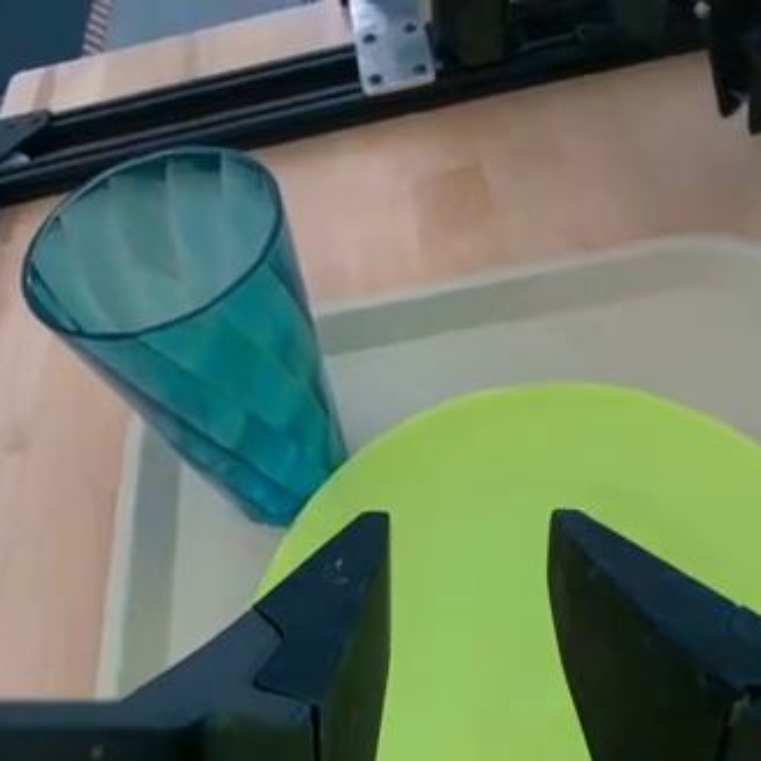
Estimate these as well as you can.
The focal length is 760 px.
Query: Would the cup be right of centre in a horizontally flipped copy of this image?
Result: yes
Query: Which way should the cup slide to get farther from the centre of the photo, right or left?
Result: left
